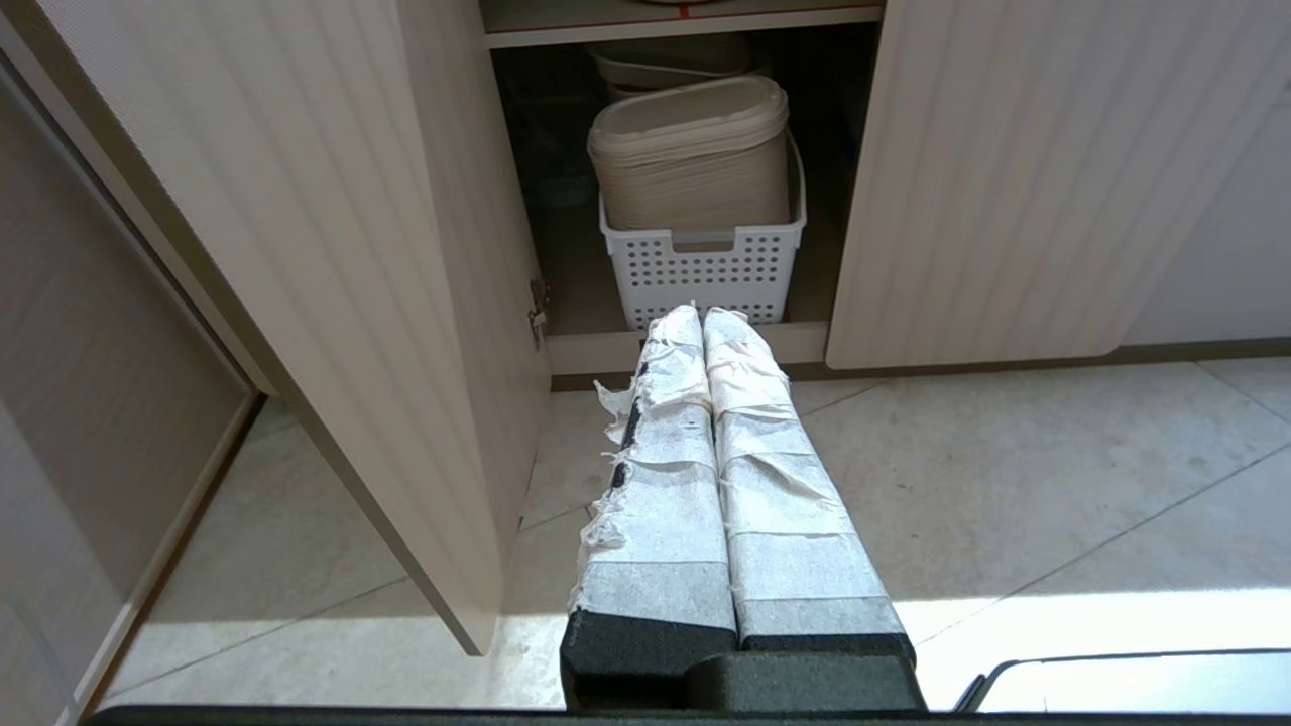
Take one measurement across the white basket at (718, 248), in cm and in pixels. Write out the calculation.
Actual size ~ 24.8 cm
Endpoints: (615, 276), (804, 225)
Size in the image = sqrt((804 - 615)**2 + (276 - 225)**2) = 196 px
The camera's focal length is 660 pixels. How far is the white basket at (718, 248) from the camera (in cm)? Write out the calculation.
Distance from the camera = focal length * actual size / size in the image = 660 * 24.8 / 196 = 83.5 cm
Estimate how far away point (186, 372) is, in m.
0.864
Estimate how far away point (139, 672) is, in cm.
72.9
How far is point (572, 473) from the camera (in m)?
0.895
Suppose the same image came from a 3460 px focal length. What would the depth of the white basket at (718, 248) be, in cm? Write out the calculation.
Distance from the camera = focal length * actual size / size in the image = 3460 * 24.8 / 196 = 437.8 cm
